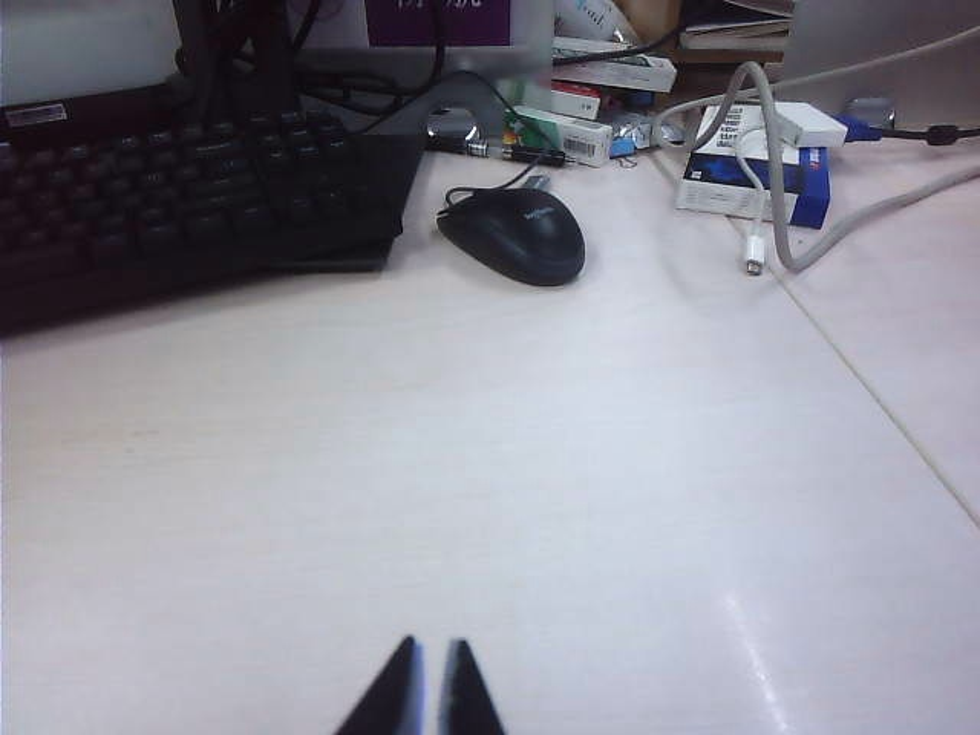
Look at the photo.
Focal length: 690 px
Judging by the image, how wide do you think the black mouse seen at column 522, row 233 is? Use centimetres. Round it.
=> 6 cm
